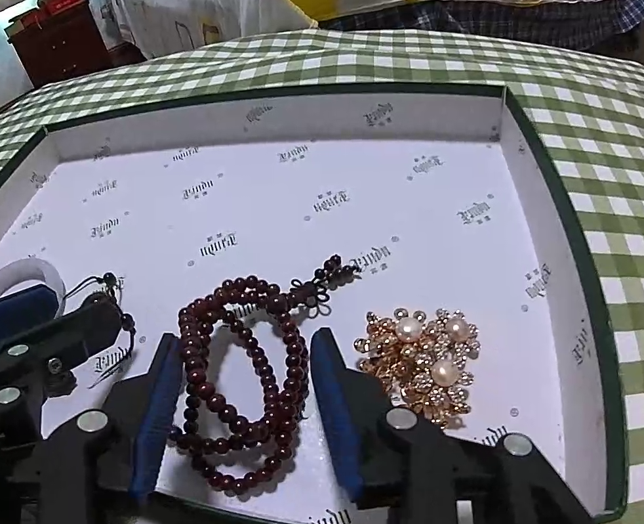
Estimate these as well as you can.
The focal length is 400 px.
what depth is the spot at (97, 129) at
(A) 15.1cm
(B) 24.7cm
(B) 24.7cm

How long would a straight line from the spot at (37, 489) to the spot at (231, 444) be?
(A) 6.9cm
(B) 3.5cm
(A) 6.9cm

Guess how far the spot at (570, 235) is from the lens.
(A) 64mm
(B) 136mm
(B) 136mm

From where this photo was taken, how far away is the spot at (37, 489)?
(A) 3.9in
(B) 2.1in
(B) 2.1in

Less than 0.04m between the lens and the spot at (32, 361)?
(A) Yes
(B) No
(B) No

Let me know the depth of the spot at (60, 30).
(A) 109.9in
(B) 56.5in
(B) 56.5in

